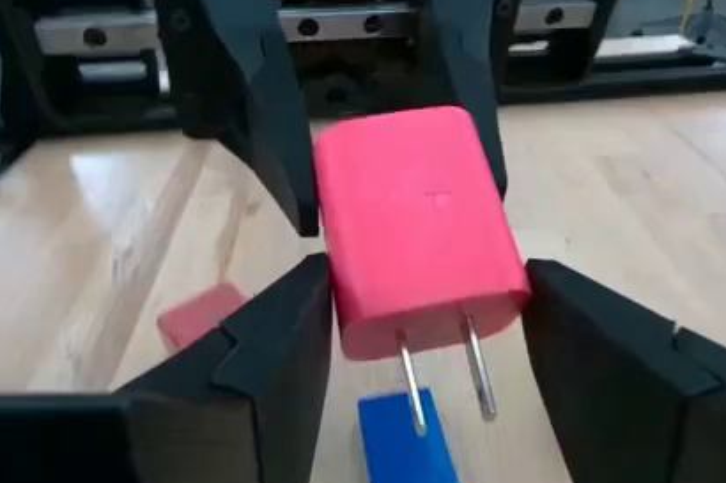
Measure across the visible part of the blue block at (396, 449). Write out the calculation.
Physical span ≈ 3.4 cm
Edge pixels: (365, 455), (445, 440)
Span in pixels = √((445 - 365)² + (455 - 440)²) = 81 px
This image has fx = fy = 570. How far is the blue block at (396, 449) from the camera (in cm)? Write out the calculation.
Depth = focal length · physical span / span in pixels = 570 · 3.4 / 81 = 23.9 cm
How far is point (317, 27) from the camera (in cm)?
17.3
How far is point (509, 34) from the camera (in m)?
0.15
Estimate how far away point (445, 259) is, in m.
0.10
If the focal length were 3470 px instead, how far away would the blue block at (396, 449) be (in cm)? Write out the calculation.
Depth = focal length · physical span / span in pixels = 3470 · 3.4 / 81 = 145.7 cm
